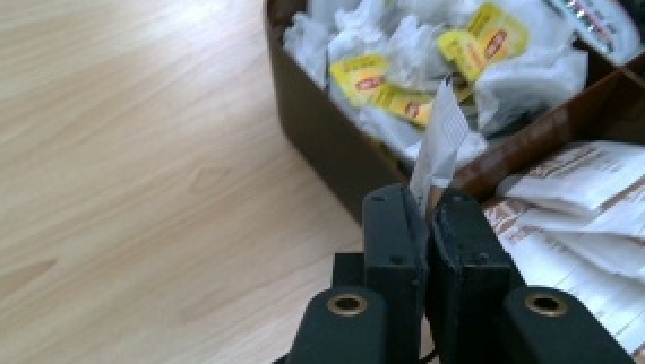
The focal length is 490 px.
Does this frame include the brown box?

Yep

